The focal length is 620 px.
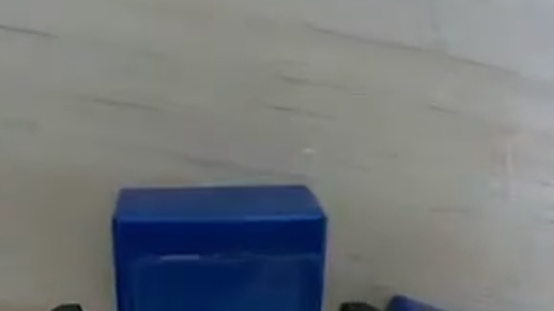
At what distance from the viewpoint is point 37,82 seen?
0.326ft

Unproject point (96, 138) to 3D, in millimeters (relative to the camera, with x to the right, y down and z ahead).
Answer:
(-31, -3, 103)

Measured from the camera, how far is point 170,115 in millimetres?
105

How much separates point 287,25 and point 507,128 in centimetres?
4.2

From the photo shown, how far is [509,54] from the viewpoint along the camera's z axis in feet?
0.365

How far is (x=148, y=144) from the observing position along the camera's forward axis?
0.105m

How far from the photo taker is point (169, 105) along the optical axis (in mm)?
104

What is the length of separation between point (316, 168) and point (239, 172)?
0.013 meters

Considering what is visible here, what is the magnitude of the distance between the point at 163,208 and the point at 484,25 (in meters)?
0.059

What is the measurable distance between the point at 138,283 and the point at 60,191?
0.024 m

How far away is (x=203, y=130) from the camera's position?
0.106 m

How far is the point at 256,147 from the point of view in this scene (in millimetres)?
108

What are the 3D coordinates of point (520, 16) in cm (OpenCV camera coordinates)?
(3.8, -2.2, 11.0)

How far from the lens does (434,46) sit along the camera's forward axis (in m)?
0.109

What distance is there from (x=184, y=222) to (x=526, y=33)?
0.207 ft

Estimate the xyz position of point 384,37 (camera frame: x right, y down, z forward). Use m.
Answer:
(0.017, -0.019, 0.107)

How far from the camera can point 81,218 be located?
107mm
